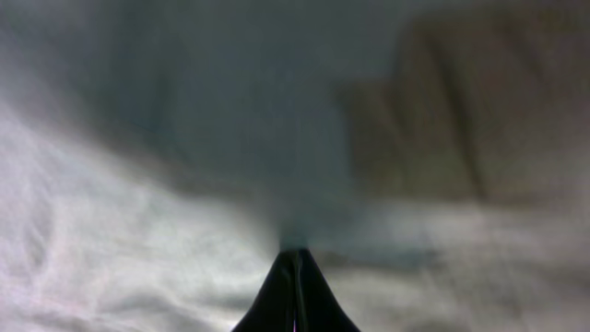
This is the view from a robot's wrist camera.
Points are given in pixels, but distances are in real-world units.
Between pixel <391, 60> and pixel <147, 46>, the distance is six centimetres.
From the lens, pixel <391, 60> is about seven centimetres away.
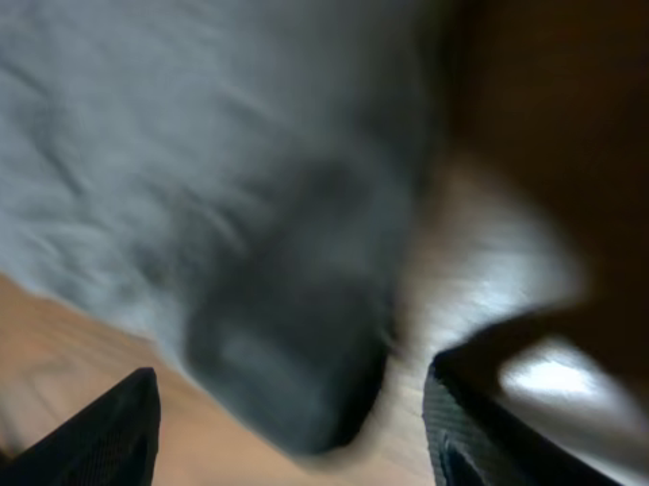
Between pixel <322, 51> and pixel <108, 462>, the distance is eight centimetres.
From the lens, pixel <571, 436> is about eight centimetres away.
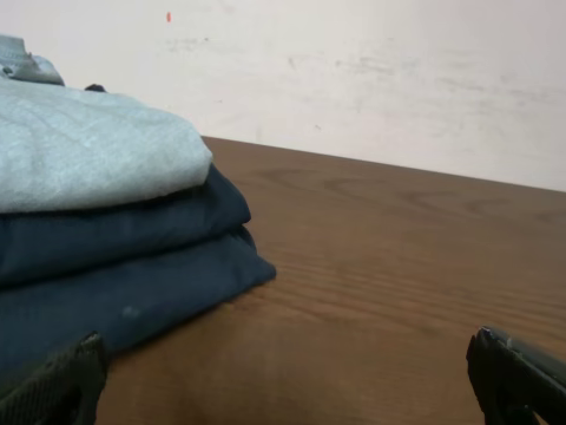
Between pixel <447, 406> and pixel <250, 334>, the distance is fifteen centimetres.
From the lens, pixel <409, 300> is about thirty-six centimetres away.
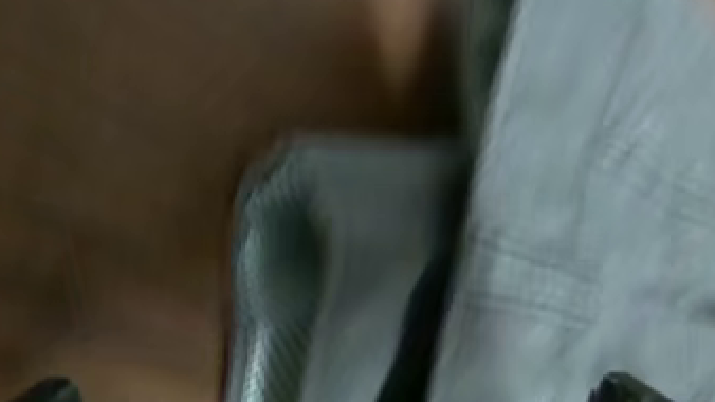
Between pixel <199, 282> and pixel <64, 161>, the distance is three centimetres.
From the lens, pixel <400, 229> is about fifteen centimetres away.
